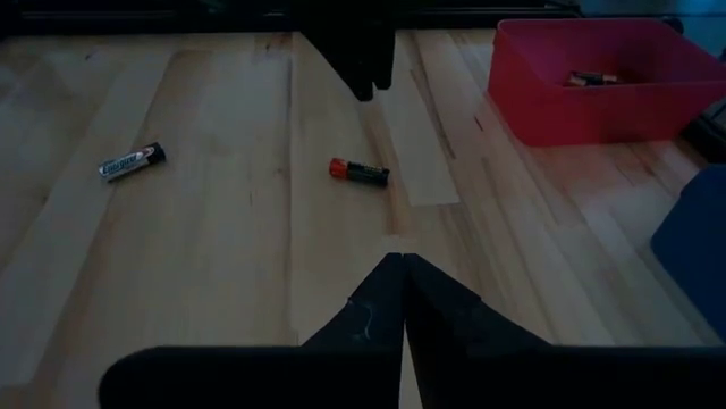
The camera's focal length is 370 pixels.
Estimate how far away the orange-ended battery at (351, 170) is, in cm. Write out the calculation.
Physical span ≈ 4.8 cm
Opposite edges: (329, 166), (386, 178)
Apparent span = √((386 − 329)² + (178 − 166)²) = 58 px
Depth = focal length × physical span ÷ apparent span = 370 × 4.8 ÷ 58 = 30.6 cm
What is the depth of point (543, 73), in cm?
41.2
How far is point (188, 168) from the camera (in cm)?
30.6
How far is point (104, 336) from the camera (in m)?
0.213
